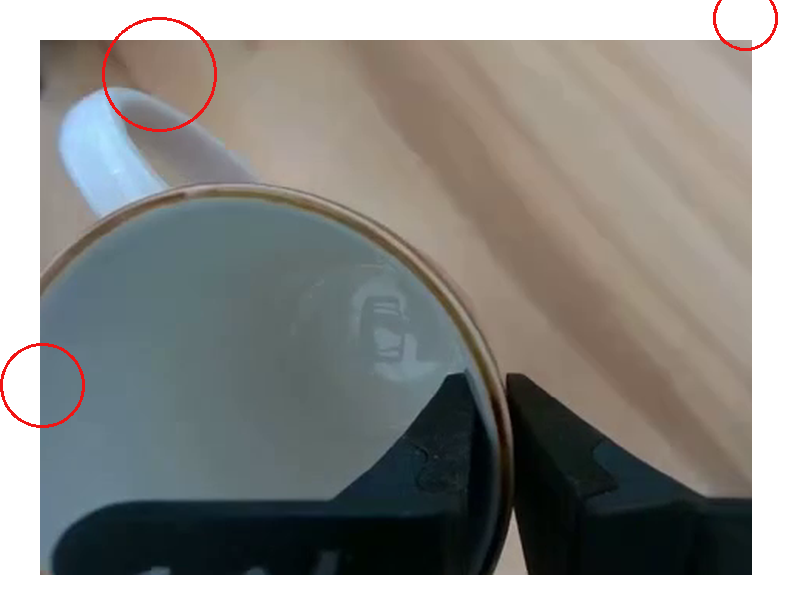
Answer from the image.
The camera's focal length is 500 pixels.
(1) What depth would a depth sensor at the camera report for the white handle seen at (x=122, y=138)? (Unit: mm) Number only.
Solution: 111
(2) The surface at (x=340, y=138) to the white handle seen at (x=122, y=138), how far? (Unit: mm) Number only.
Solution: 190
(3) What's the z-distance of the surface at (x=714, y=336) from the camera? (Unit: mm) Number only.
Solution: 215
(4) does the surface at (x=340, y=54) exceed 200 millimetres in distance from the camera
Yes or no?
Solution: Yes
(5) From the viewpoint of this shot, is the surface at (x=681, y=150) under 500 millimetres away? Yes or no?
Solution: Yes
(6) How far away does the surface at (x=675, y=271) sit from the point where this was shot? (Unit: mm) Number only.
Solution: 223
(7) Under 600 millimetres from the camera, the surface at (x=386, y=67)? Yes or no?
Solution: Yes
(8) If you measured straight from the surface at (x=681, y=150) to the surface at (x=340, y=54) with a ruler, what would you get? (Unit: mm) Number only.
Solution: 195
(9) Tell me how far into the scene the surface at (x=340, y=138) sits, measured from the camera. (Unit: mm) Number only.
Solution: 290
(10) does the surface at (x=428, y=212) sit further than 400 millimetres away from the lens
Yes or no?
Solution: No
